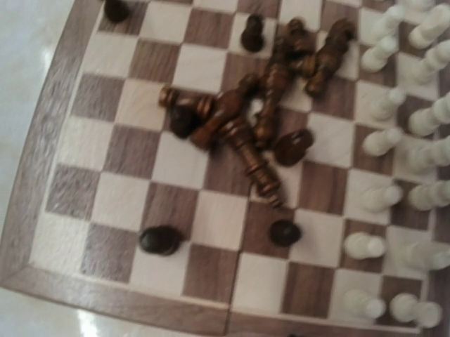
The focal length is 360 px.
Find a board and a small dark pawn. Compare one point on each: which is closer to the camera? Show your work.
Board: pixel (124, 177), depth ≈ 20.6 cm
Small dark pawn: pixel (285, 233), depth ≈ 18.1 cm
Compare the depths: 18.1 < 20.6
Answer: small dark pawn
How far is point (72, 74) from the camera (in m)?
0.218
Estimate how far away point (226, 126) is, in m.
0.199
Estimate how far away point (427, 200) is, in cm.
19.6
